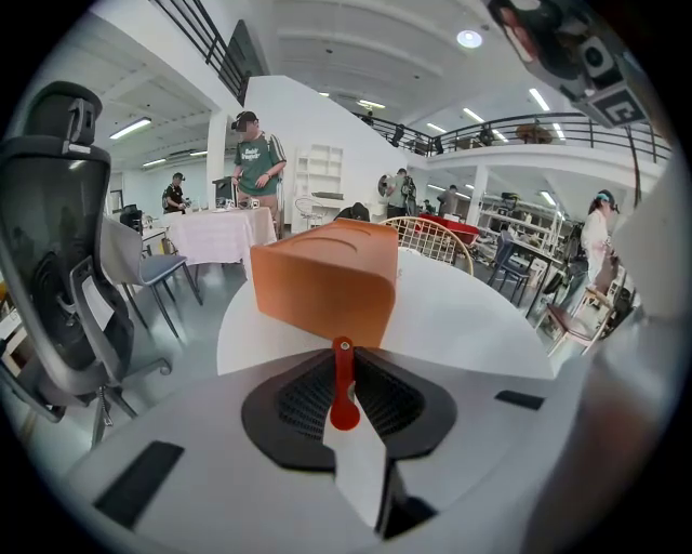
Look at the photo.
Check: the utility knife located at column 343, row 384 nearer than 0.07 m to camera?
Answer:
no
Tell me the distance between the utility knife located at column 343, row 384 and the orange box located at column 323, row 282. [metres]
Answer:
0.079
I need to know if point column 333, row 166 is closer than 5.7 m to the camera.
Answer:
yes
For the orange box located at column 323, row 282 and point column 387, row 163, whose distance to the camera is larger?
Answer:
point column 387, row 163
Tell me how far it is between point column 440, row 287 and point column 241, row 254. [metres]
Answer:
1.132
Find the real distance, not the image one, between point column 252, row 131 and point column 455, row 227. [metres]
Answer:
2.838
How far off is point column 487, row 266 from whoever took this picture (metres)?
Answer:
2.981
